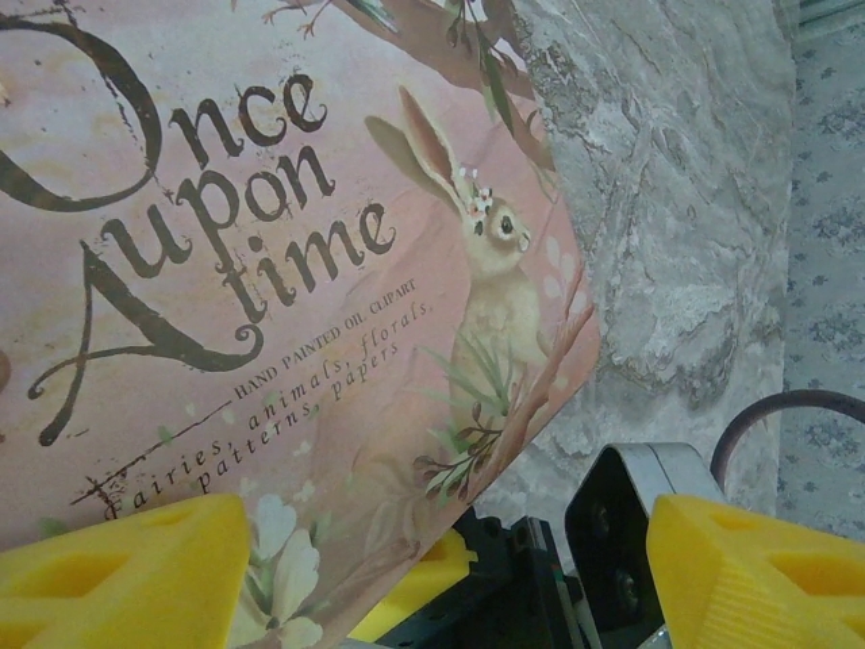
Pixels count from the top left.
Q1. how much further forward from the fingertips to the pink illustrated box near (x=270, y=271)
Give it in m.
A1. Approximately 0.025 metres

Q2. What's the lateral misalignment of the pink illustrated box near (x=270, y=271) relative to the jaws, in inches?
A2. Left 1.3 inches

